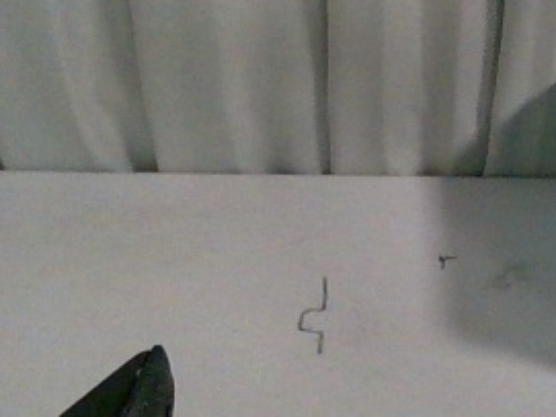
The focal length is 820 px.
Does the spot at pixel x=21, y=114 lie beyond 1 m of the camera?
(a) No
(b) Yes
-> (a)
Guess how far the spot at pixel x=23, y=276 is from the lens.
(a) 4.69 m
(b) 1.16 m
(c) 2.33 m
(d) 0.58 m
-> (d)
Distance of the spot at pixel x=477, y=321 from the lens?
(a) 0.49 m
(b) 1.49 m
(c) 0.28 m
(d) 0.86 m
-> (a)
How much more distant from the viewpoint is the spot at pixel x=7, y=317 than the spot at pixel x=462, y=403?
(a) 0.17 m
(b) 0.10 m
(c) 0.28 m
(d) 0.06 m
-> (b)
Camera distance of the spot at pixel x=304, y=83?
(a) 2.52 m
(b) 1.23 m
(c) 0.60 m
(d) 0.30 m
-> (c)
